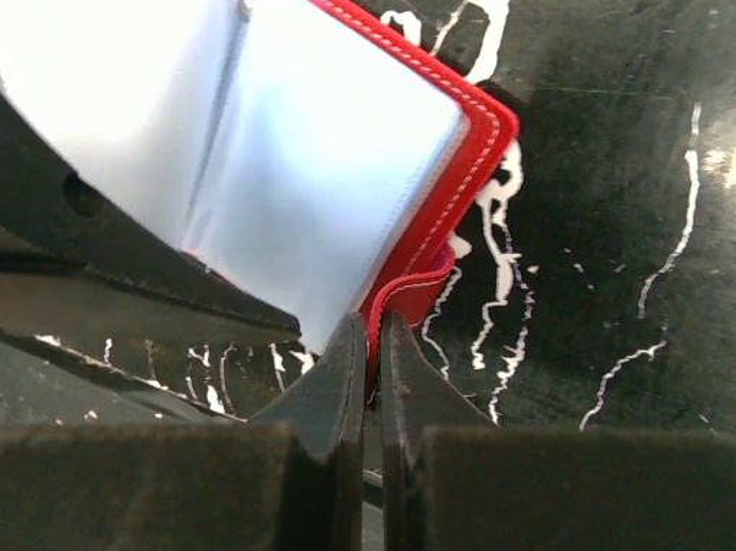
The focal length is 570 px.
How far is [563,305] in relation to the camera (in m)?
0.153

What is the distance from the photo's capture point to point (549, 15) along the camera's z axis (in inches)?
4.85

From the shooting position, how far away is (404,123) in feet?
0.464

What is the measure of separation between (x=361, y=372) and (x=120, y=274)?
0.049m

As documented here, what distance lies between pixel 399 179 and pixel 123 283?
0.073 metres

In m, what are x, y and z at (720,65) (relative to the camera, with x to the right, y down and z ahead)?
(0.073, -0.044, 0.113)

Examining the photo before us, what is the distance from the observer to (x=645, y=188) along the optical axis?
13.0 centimetres

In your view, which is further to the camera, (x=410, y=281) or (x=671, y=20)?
(x=410, y=281)

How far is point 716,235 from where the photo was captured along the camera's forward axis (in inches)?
5.03

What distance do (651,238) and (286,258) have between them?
0.103 metres

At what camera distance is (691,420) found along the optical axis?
151 millimetres

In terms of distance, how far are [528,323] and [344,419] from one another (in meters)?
0.092

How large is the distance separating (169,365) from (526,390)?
152 mm

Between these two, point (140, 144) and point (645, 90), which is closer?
point (645, 90)

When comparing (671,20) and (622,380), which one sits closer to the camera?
(671,20)

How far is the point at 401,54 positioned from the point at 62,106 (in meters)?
0.117

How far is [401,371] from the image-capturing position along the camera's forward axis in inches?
4.02

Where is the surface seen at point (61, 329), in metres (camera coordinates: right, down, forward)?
(-0.071, 0.012, 0.132)

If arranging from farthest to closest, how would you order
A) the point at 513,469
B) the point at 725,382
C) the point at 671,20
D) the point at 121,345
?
the point at 121,345 → the point at 725,382 → the point at 671,20 → the point at 513,469

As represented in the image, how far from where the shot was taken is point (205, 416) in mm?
253

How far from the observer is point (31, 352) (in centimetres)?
30.0

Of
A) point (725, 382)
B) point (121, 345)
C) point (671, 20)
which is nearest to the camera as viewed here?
point (671, 20)

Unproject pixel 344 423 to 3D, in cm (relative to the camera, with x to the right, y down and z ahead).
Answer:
(-0.3, 2.0, 7.9)
